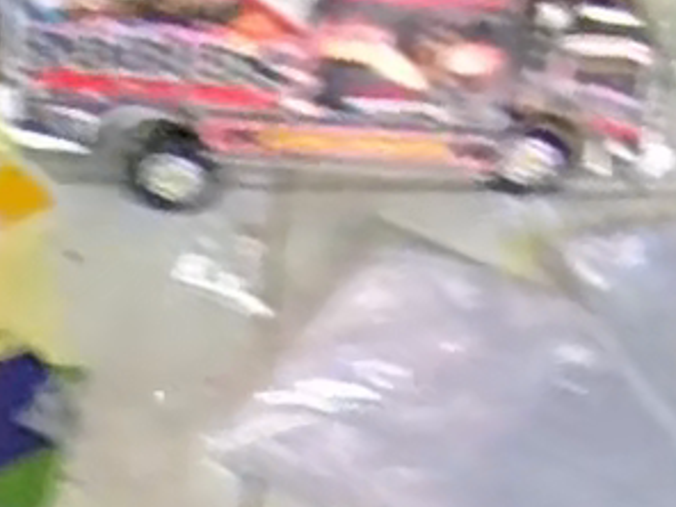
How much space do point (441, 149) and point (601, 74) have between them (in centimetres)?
8.7

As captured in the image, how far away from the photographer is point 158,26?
2.474 ft

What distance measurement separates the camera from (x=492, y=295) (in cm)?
79.8

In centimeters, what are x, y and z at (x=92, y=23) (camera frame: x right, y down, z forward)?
(-11.5, -10.7, 74.9)

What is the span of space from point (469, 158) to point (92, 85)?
19.4 centimetres

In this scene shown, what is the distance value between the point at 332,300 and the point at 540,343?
0.331ft

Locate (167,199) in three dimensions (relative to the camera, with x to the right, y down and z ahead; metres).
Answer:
(-0.088, -0.028, 0.837)

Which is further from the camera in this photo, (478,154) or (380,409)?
(478,154)

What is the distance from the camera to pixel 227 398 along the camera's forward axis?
0.75 metres

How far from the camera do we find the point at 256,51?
0.77 m

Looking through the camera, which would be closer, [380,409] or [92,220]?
[380,409]

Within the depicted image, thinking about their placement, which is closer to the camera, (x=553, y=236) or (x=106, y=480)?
(x=106, y=480)

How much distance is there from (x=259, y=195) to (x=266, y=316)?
0.275 ft

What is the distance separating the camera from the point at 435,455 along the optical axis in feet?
2.40

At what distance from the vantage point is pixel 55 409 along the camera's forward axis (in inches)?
28.06

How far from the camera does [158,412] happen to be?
2.441 ft

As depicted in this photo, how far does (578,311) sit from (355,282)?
10.9cm

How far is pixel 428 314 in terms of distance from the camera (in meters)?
0.79

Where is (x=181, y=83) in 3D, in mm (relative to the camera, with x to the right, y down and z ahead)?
(-76, -83, 784)

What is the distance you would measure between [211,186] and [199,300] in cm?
8.1

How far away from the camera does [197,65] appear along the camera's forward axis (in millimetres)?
776
